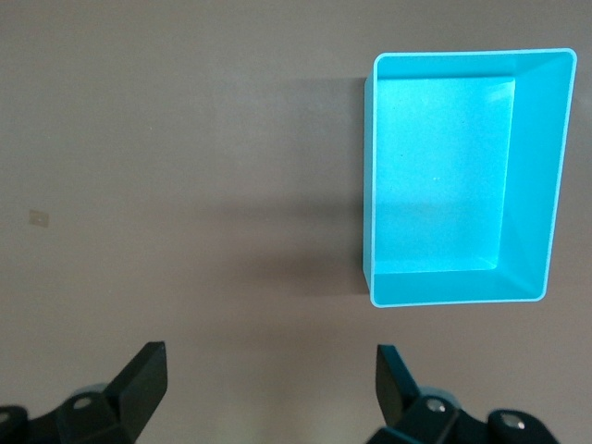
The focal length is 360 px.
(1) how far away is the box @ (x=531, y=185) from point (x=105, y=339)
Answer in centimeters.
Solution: 69.7 centimetres
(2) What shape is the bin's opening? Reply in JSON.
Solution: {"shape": "rectangular"}
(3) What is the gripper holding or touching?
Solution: The gripper isn't holding or touching anything.
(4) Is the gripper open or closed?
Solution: The gripper is open.
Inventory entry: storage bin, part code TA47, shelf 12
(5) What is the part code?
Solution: TA47
